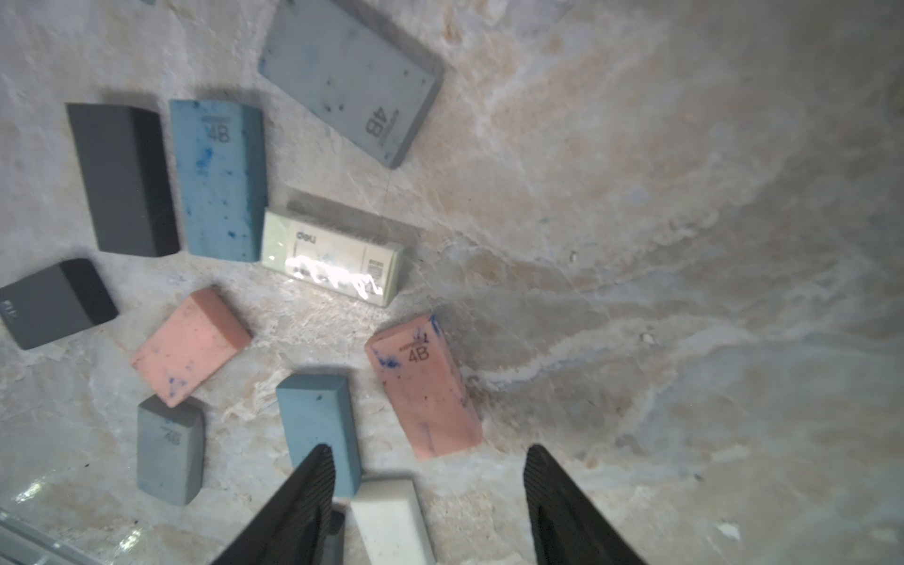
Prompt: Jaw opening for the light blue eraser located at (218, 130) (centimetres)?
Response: 2.6 centimetres

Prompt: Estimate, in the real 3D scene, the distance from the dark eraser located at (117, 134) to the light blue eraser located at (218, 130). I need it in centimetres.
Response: 3.6 centimetres

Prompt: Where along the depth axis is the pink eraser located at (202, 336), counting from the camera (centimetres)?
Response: 11.5 centimetres

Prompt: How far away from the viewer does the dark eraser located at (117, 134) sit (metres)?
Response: 0.099 metres

